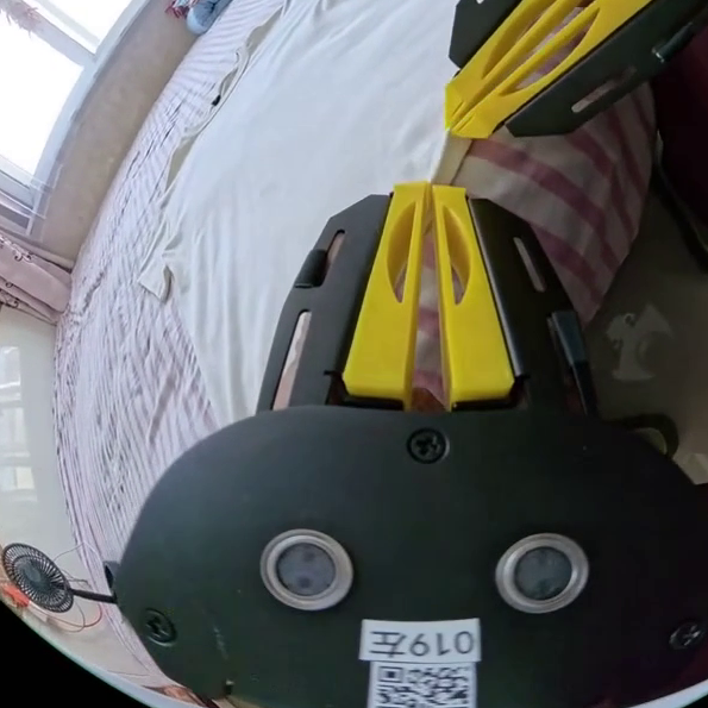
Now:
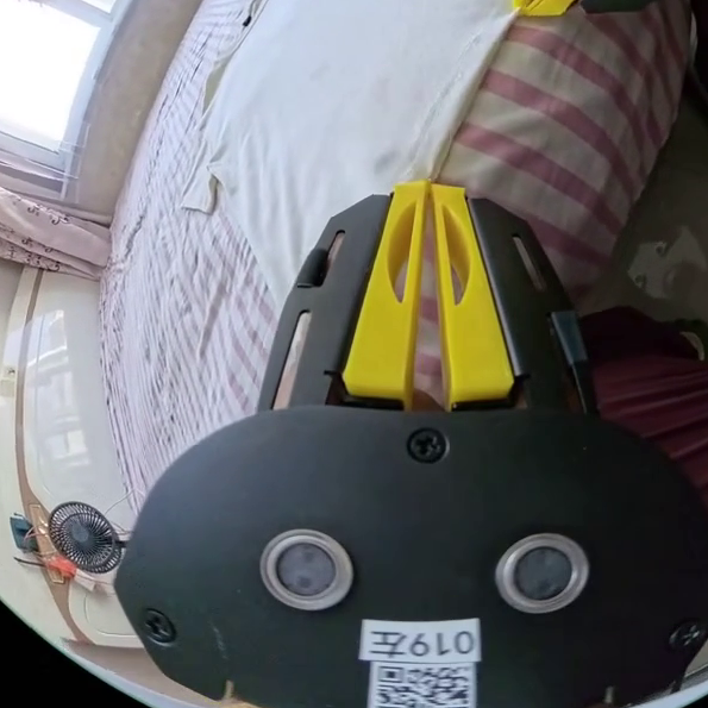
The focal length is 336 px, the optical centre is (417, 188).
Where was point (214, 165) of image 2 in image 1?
[169, 254]
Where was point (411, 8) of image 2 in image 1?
[358, 142]
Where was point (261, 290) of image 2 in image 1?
[205, 403]
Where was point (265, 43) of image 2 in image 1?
[228, 134]
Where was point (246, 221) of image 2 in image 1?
[194, 329]
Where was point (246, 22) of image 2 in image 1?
[216, 101]
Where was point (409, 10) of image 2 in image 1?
[357, 143]
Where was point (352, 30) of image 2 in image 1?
[303, 150]
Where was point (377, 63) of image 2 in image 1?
[321, 199]
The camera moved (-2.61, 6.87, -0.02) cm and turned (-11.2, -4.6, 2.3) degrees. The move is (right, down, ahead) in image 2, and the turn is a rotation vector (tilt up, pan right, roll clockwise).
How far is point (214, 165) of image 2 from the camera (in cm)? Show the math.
Match in image 1: (169, 254)
Lens distortion: too large to triangulate
Depth ≈ 51.0 cm
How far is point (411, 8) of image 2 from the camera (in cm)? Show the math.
Match in image 1: (358, 142)
Lens distortion: too large to triangulate
Depth ≈ 28.4 cm
